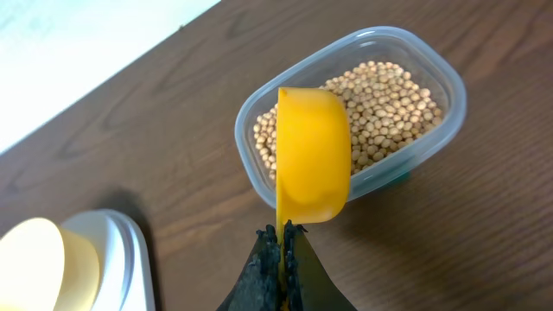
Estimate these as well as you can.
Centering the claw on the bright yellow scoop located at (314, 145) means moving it 1.5 centimetres to the right and 2.9 centimetres up.
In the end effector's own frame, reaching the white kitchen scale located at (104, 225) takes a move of 17.7 centimetres to the left, 11.8 centimetres down and 16.0 centimetres forward.
